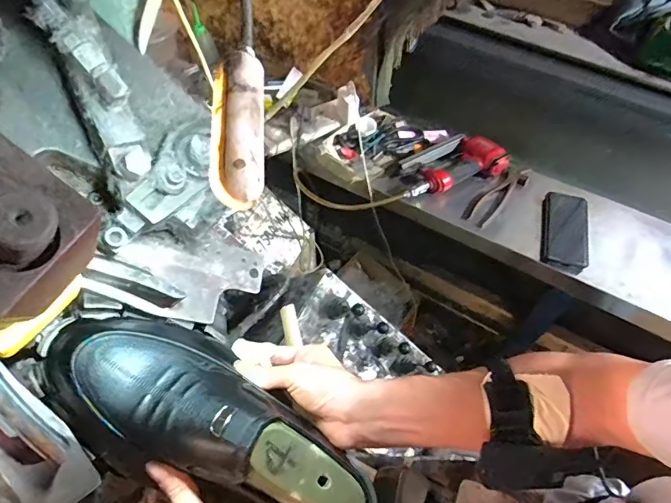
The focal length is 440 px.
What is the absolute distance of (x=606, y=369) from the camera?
15.87 inches

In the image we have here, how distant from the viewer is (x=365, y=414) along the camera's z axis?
1.330 ft

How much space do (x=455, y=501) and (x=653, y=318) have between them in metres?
0.61

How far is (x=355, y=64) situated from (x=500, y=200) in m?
0.45

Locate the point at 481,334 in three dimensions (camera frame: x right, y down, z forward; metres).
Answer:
(0.516, 0.296, 1.548)

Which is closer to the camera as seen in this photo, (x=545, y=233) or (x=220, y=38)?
(x=545, y=233)

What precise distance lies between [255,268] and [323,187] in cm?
63.7

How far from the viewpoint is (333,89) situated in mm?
1124

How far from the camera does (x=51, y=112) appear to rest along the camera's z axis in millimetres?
362

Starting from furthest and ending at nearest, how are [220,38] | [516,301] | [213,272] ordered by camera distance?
[516,301]
[220,38]
[213,272]

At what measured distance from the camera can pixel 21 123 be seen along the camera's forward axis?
0.35 meters

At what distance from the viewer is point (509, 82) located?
1289mm

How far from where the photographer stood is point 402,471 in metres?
0.43

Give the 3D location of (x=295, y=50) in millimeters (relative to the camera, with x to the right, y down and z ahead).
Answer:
(-95, -485, 1089)

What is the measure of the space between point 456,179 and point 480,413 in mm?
659

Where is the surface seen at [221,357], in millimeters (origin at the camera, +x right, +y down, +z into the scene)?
(-110, 103, 426)

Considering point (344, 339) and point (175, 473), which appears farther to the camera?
point (344, 339)

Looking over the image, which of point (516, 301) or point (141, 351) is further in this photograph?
point (516, 301)

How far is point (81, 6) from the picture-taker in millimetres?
331

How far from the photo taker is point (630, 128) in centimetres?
118.4

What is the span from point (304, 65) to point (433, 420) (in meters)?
0.96

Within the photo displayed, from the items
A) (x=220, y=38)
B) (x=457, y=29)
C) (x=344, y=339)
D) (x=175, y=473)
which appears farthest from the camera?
(x=457, y=29)

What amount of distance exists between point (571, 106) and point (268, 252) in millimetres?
935
